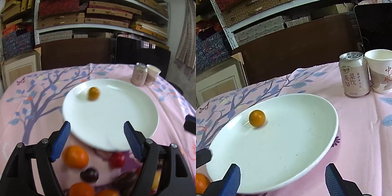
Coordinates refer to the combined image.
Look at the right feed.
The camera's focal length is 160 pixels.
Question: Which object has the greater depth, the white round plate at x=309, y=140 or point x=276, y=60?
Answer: point x=276, y=60

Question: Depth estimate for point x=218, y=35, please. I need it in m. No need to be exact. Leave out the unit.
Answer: 1.23

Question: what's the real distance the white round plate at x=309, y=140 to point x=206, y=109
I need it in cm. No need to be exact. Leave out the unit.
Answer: 52

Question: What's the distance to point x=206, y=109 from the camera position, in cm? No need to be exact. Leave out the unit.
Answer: 61

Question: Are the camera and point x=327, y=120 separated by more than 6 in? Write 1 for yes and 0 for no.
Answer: 1

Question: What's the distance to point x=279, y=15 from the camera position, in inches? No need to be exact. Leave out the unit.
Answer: 44

